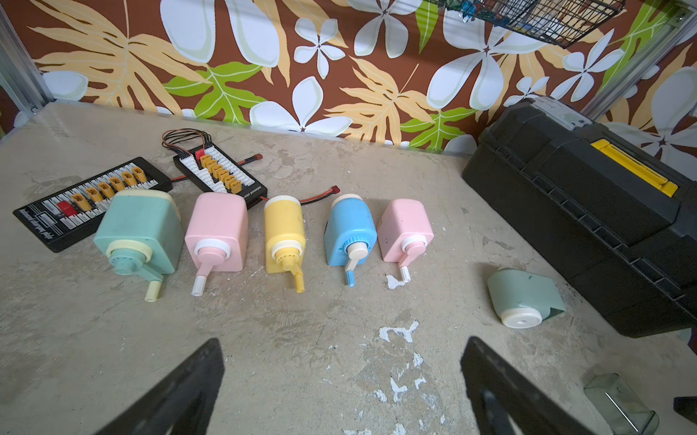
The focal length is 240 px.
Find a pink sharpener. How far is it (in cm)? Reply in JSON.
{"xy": [405, 233], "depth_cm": 32.9}
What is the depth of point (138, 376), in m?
0.236
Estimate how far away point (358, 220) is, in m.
0.309
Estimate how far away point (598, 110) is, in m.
0.618
